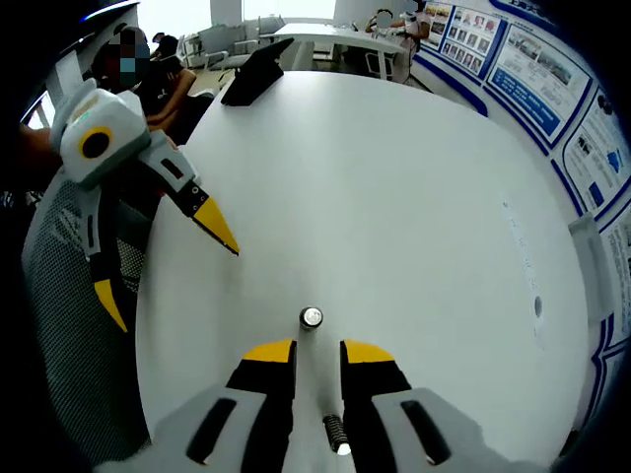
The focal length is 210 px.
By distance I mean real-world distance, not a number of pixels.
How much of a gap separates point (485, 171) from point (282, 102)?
1.461 feet

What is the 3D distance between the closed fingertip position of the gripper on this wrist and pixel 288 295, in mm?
73

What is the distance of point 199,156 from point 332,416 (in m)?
0.37

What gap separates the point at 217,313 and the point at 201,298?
0.94 inches

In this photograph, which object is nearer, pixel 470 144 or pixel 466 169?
pixel 466 169

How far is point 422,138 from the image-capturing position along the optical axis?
32.7cm

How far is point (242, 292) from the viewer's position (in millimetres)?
186

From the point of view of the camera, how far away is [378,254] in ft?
0.70

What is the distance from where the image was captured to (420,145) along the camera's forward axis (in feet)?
1.03

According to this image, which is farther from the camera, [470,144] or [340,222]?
[470,144]

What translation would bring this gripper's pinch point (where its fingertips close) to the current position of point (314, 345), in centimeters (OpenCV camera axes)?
(-0.9, 2.9, 4.5)

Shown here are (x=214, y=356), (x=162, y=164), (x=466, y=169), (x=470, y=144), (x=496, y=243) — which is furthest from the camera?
(x=470, y=144)

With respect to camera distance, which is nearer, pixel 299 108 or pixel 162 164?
pixel 162 164

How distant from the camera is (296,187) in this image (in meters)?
0.24

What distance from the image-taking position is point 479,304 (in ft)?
0.65

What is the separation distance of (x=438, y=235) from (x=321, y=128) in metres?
0.24

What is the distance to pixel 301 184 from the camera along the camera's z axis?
24.6 centimetres

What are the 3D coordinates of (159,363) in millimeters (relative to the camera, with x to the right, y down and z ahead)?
(-166, 124, 141)

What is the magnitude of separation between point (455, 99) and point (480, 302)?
2.94 meters

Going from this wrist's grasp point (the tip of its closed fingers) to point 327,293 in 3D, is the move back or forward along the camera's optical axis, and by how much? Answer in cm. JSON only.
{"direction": "forward", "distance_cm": 6.8}

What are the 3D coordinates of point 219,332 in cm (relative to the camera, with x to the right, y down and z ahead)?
(-9.3, 8.3, 16.6)

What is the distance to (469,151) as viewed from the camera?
343mm

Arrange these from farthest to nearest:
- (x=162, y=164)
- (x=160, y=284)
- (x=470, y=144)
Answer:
1. (x=470, y=144)
2. (x=160, y=284)
3. (x=162, y=164)

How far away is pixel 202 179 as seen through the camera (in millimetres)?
242

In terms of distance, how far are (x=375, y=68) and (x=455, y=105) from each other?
153.8 cm

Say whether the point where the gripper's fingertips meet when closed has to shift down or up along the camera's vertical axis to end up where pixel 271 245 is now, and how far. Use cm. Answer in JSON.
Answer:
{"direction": "up", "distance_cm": 5.9}

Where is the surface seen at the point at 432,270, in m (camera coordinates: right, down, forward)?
(0.129, 0.031, 0.212)
